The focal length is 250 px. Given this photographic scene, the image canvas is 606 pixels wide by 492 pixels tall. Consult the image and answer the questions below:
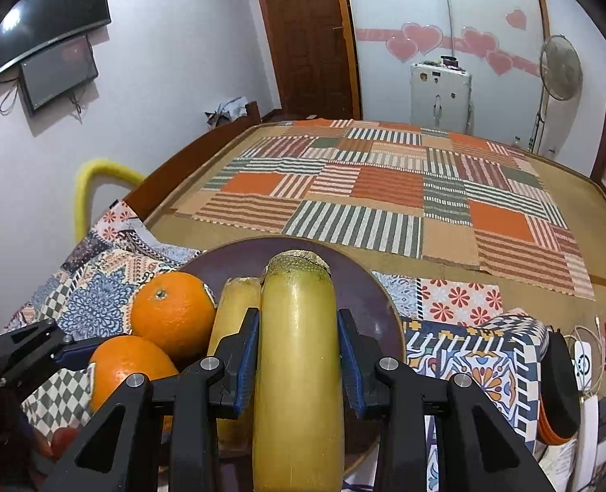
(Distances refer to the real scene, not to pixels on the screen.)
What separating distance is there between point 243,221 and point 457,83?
4.578ft

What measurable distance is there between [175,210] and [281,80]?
2.28m

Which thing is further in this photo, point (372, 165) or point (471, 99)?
point (471, 99)

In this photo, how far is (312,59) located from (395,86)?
1.02 metres

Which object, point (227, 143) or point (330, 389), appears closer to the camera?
point (330, 389)

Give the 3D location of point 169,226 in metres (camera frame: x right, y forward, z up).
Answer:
(-0.378, 0.643, 0.058)

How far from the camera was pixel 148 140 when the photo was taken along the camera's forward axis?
3.950ft

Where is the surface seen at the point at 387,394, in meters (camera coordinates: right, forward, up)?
(0.027, 0.066, -0.046)

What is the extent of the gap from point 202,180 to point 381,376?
0.88m

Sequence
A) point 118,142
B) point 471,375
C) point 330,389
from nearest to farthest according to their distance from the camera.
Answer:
point 330,389 < point 471,375 < point 118,142

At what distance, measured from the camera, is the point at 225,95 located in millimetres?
1765

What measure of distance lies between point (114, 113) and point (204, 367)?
4.929 feet

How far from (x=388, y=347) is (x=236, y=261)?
0.14 metres

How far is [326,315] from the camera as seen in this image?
0.338ft

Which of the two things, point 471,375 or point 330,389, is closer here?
point 330,389

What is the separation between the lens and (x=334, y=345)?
3.83 inches

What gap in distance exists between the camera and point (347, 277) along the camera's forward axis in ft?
0.57

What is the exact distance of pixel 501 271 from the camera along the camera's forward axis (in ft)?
1.25

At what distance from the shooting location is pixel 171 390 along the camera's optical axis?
0.06m

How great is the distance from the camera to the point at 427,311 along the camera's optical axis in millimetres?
359

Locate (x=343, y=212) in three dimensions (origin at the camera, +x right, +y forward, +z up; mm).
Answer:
(93, 566, 76)

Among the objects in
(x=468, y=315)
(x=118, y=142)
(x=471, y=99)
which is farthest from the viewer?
(x=471, y=99)

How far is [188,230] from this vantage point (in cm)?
61.0
